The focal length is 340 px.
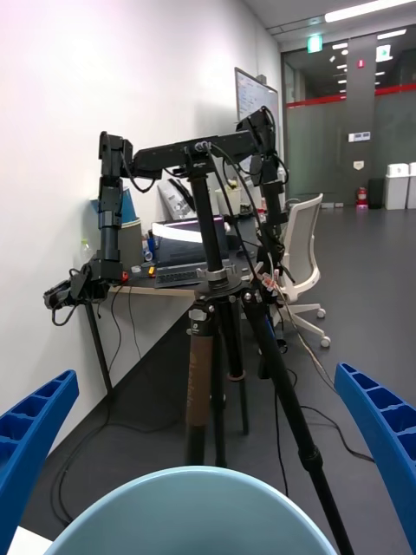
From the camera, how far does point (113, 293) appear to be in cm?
179.5

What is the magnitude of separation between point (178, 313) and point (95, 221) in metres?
1.113

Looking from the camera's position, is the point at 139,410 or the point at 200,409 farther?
the point at 139,410

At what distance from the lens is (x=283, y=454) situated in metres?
1.464

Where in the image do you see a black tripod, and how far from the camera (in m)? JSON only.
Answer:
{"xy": [217, 347], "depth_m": 0.711}

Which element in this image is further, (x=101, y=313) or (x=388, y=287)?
(x=388, y=287)

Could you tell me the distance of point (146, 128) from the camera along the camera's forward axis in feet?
6.862

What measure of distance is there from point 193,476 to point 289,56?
7207 millimetres

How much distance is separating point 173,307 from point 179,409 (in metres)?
0.934

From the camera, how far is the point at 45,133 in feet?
4.644

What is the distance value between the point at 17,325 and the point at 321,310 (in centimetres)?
197.7

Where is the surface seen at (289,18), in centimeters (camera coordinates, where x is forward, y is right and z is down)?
(457.3, 116.1, -356.2)

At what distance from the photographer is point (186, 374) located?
6.627 ft

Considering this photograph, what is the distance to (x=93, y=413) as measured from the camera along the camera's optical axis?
177.6 cm

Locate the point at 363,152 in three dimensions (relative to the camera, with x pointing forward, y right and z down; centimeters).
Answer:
(580.3, 273.4, -220.2)

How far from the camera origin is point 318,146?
6.166 meters

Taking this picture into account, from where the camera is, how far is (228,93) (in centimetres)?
338.8
